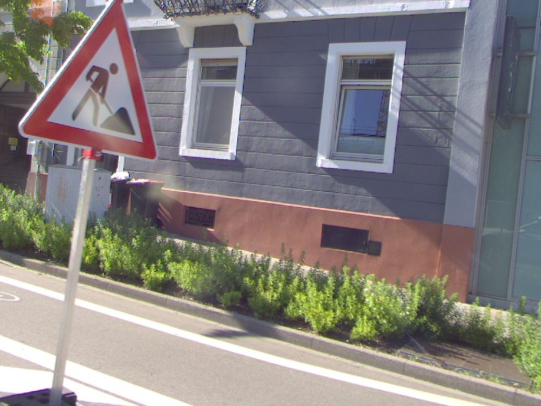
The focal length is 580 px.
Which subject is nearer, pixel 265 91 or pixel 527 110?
pixel 527 110

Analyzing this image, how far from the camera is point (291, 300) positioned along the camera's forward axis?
7.27m

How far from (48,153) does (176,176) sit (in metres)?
4.30

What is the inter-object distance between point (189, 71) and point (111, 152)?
10.6 m

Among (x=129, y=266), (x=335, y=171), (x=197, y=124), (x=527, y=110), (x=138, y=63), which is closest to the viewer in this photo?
(x=138, y=63)

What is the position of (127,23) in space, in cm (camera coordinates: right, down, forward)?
(-69, -83, 276)

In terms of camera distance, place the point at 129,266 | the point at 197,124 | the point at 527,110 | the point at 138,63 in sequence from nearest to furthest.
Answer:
the point at 138,63 → the point at 129,266 → the point at 527,110 → the point at 197,124

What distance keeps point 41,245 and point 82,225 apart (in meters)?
0.83

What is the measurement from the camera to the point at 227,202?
1233 centimetres

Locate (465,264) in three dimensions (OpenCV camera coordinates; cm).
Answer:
(329, 99, 1011)

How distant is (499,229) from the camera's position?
10.2 meters

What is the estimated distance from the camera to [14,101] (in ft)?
54.6

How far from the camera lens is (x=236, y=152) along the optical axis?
12322 millimetres

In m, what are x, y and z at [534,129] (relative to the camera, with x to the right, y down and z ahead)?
(4.35, -1.18, 9.92)

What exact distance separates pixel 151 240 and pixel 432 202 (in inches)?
195

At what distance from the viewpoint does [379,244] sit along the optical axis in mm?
10823

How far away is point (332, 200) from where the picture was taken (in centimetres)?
1130

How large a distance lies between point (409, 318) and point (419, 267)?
4.02 m

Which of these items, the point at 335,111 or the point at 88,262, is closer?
the point at 88,262

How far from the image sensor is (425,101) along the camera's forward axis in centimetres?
1053

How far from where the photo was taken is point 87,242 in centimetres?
854

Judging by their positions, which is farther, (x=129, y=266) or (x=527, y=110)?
(x=527, y=110)

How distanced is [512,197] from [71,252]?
7249 millimetres
